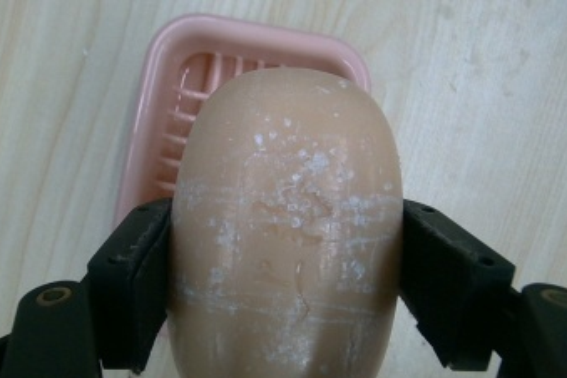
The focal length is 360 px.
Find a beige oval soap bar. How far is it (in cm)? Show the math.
Location: (286, 238)
Edge pixels: (173, 232), (401, 240)
Size in the image = √((401 − 173)² + (240 − 232)²) = 228 px
Real size ≈ 5.0 cm
Distance from the camera = focal length × real size ÷ size in the image = 360 × 5.0 ÷ 228 = 7.9 cm
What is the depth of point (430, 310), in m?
0.08
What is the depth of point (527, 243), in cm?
16.1
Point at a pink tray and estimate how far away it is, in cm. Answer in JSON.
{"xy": [208, 47], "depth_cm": 13.9}
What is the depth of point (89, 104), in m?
0.17
